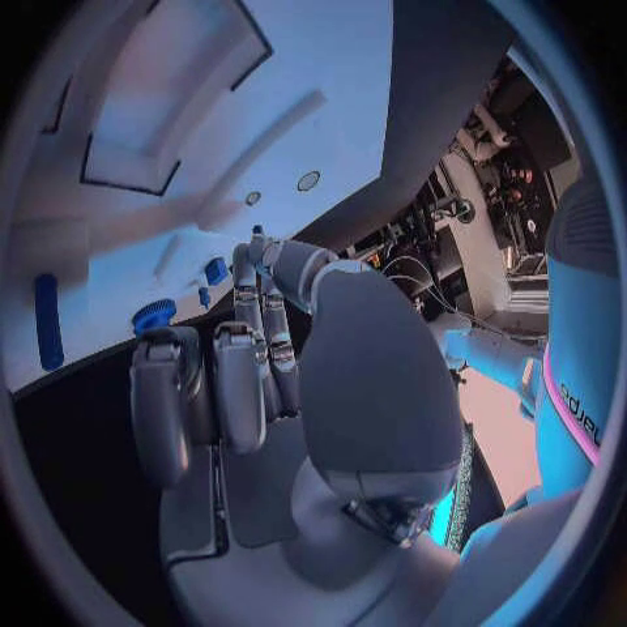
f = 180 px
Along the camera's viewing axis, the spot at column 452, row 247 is 1127 millimeters out.
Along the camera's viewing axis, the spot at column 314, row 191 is 165 millimeters out.
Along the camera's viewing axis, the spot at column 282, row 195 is 141 millimeters out.
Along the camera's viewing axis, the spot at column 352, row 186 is 198 millimeters out.
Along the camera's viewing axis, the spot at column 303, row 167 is 123 millimeters out.
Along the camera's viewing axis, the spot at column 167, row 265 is 128 millimeters out.
